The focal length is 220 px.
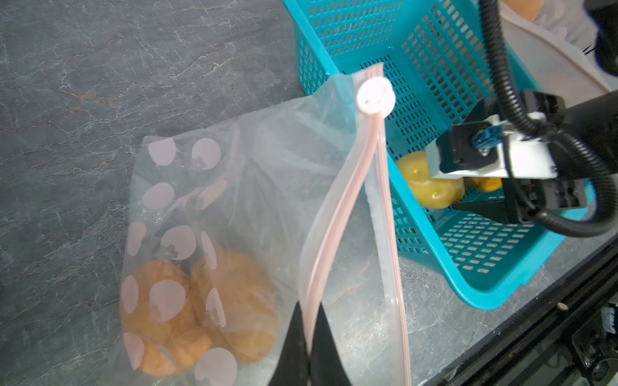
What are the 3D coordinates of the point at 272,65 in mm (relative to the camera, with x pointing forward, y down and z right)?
(310, -174, -49)

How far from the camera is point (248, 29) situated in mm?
317

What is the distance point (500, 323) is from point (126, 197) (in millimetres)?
481

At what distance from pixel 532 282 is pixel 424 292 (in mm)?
190

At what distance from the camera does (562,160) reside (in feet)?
0.551

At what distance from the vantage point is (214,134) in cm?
25.9

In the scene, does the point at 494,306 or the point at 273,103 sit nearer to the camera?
the point at 494,306

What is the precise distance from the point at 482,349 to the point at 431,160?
0.255m

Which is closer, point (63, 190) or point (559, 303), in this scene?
point (63, 190)

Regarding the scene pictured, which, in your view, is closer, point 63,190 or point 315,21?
point 63,190

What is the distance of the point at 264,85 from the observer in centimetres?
29.8

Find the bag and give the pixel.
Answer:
(267, 160)

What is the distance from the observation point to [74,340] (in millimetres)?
186

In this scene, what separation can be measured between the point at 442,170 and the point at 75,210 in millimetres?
343

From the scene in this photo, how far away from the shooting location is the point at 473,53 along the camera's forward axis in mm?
295

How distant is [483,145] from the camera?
16.4 centimetres

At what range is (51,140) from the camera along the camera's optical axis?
0.221m

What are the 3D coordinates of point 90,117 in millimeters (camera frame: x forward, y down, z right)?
(236, -79, -237)
